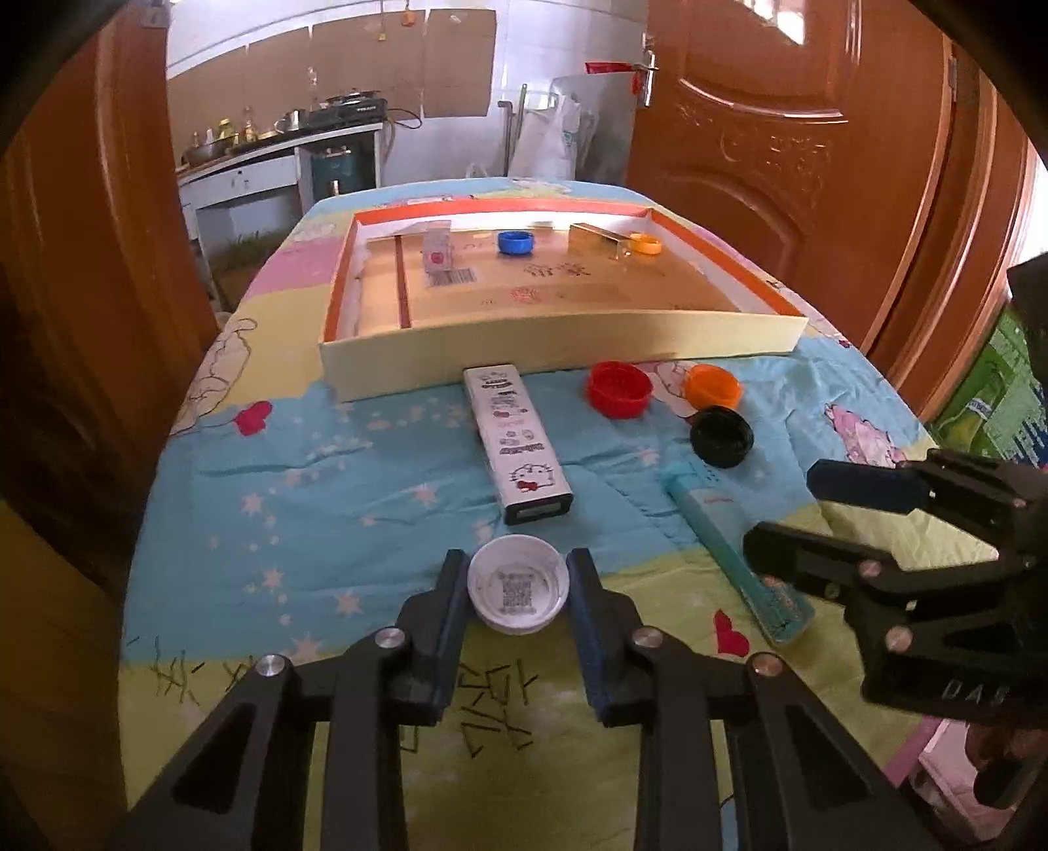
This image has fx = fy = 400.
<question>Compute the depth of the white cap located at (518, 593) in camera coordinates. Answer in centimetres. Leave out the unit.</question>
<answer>11.6</answer>
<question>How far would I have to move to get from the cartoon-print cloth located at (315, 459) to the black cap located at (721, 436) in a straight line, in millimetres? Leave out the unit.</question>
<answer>175</answer>
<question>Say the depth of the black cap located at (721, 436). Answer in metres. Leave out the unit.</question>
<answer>0.164</answer>
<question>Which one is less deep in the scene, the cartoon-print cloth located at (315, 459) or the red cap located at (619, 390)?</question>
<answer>cartoon-print cloth</answer>
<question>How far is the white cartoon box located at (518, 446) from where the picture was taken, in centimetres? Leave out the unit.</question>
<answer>15.1</answer>
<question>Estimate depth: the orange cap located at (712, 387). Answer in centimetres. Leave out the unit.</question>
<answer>18.9</answer>
